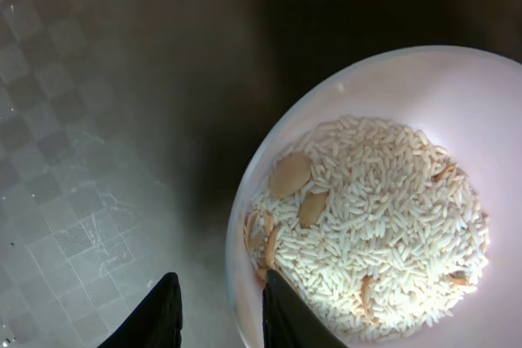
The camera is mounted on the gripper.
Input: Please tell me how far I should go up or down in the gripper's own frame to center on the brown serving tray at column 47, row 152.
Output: Up: 1.0 inches.
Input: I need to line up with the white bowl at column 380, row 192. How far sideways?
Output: Right: 2.5 inches.
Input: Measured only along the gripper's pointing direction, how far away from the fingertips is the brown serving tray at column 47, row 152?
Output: ~2.1 inches.
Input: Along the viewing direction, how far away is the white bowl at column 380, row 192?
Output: ~5.0 inches.
